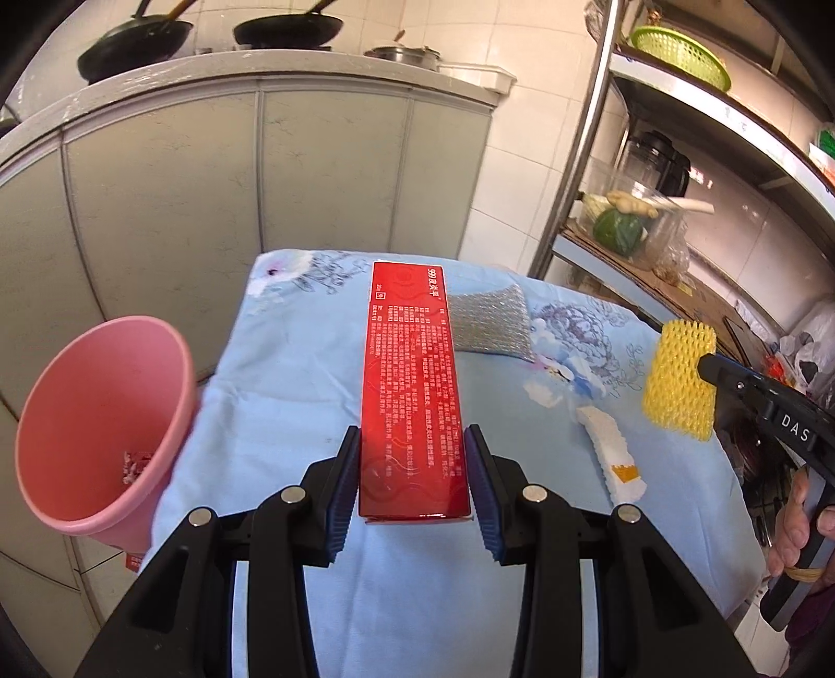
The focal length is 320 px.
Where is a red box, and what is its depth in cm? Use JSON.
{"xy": [413, 476], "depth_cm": 11.1}
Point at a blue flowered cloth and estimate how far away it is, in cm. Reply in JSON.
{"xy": [418, 601], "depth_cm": 13.7}
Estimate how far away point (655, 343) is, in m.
0.354
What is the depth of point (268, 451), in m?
0.188
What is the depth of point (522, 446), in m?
0.227
